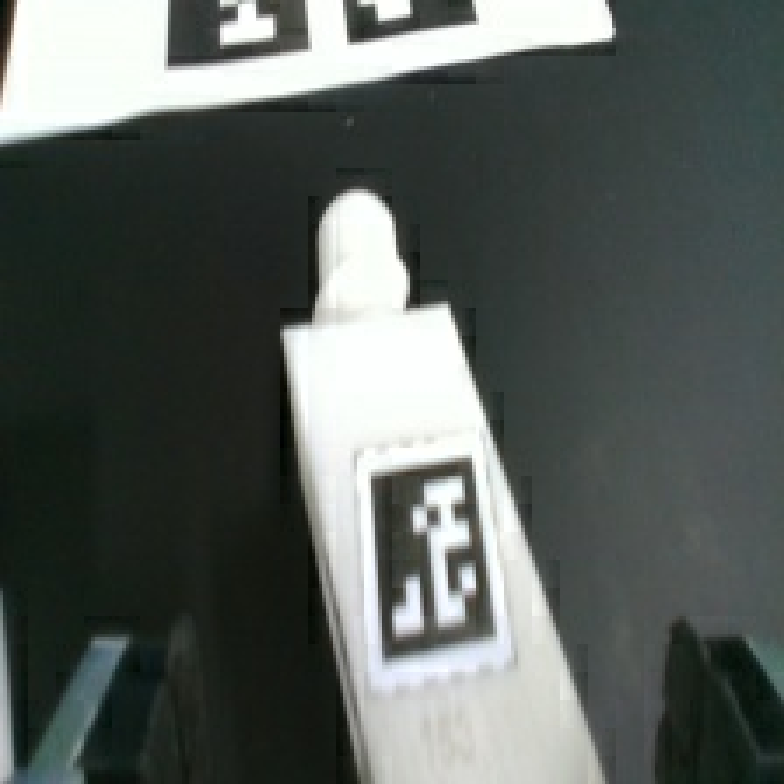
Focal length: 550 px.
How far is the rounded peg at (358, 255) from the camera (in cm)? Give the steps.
Real size ≈ 2.1 cm
Edges: (316, 255), (397, 255)
Size in the image = 397 - 316 = 81 px
Depth = focal length * real size / size in the image = 550 * 2.1 / 81 = 14.3 cm
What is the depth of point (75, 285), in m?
0.16
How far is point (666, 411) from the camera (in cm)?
15.5
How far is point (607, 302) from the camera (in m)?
0.17
